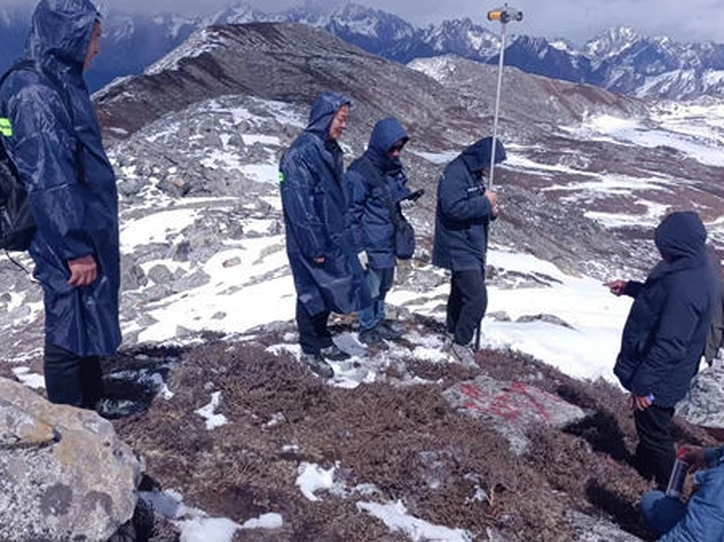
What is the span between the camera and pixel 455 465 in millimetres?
5351

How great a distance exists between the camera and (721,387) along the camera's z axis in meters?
3.80

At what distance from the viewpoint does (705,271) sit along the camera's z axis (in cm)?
522

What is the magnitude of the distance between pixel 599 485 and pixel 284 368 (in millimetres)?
3191

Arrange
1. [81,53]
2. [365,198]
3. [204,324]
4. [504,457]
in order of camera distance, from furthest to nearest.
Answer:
[204,324] → [365,198] → [504,457] → [81,53]

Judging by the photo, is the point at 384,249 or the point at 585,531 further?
the point at 384,249

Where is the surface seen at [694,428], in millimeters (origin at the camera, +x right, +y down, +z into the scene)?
(4053, 1928, 8391)

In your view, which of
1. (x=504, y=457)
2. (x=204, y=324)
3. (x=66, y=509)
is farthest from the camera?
(x=204, y=324)

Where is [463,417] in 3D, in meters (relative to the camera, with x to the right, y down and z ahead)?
(0.96, 1.39, 6.53)

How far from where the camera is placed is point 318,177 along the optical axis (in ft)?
21.2

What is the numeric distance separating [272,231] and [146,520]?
15610 millimetres

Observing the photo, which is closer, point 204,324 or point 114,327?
point 114,327

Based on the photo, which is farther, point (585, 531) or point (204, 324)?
point (204, 324)

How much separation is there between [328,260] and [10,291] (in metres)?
15.3

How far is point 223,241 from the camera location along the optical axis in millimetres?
18928

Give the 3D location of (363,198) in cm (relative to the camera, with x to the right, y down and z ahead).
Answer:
(2, -83, 786)

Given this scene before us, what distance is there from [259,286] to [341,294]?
9355 millimetres

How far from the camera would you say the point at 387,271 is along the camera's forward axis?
27.2 ft

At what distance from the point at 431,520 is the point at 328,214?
2989 millimetres

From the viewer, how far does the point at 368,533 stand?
177 inches

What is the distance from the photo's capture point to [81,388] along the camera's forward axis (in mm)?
5166

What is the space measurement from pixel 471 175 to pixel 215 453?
13.1 feet

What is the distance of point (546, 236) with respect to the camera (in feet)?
115
